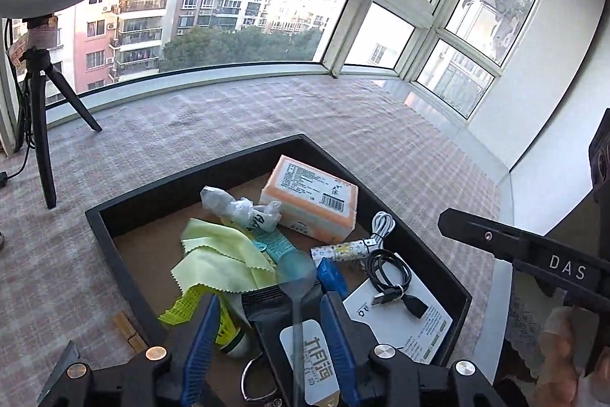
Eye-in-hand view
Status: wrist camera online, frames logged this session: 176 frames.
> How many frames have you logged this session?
176 frames
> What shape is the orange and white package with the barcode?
A rectangular box
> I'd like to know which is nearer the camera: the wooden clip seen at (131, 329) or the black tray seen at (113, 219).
the wooden clip
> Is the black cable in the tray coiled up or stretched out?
The black cable is coiled up.
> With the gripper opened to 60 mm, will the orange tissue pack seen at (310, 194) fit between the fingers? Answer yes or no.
no
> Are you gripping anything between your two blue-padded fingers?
No, my fingers are spread apart and are not clamped on anything.
